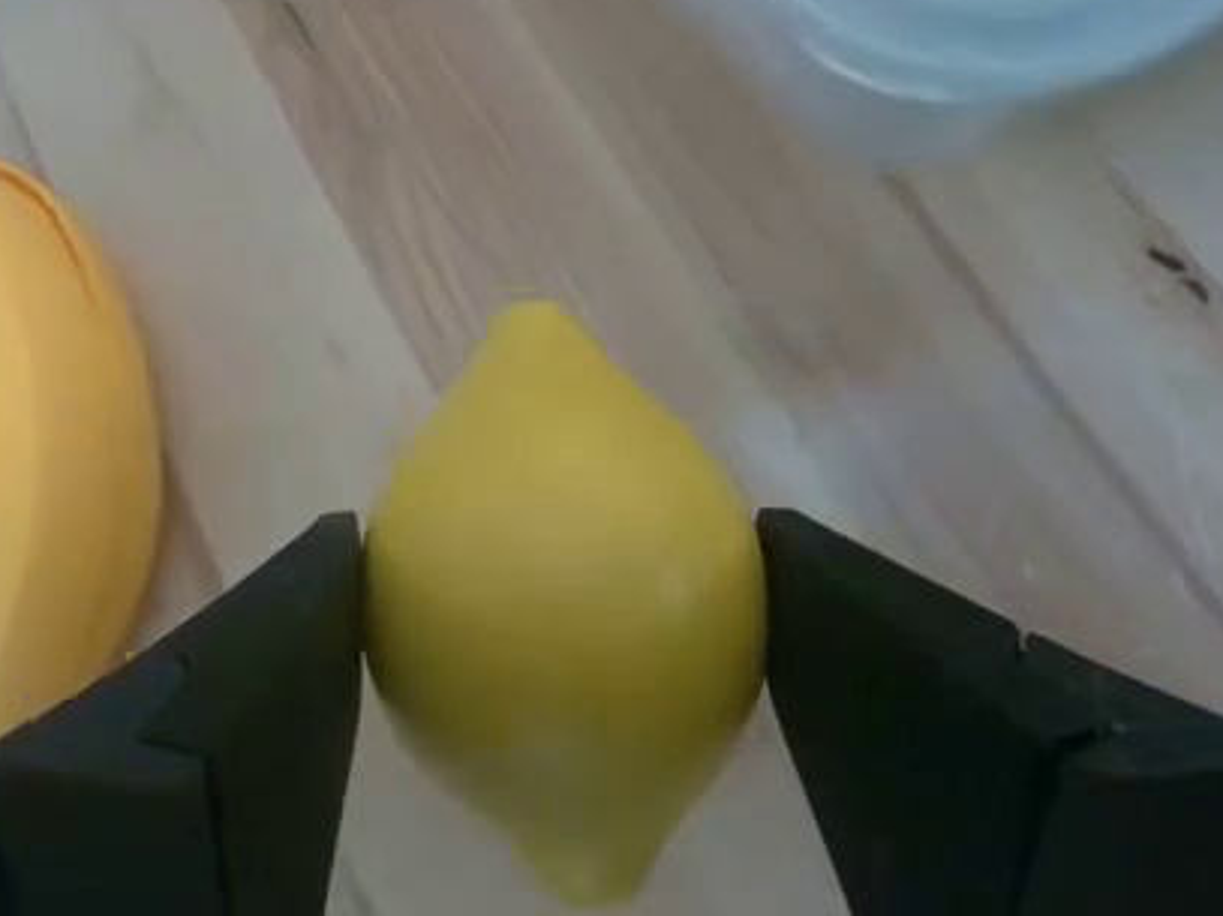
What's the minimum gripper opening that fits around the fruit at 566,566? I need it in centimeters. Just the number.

4.2

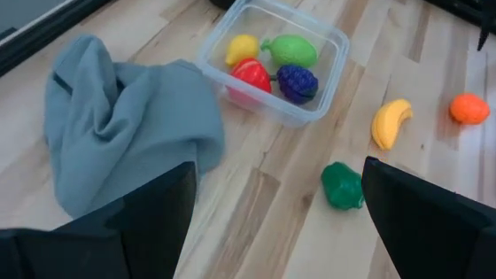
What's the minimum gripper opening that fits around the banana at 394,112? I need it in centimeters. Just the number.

3.5

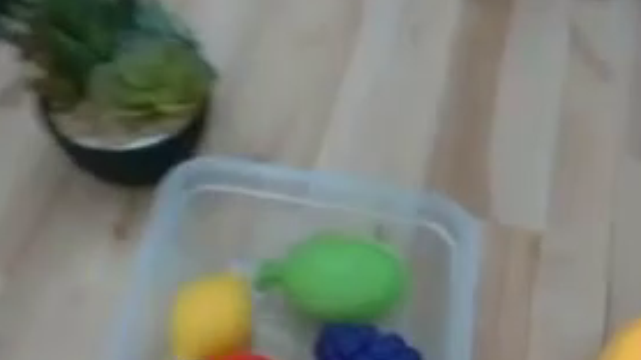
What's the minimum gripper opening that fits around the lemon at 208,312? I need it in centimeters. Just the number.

4.1

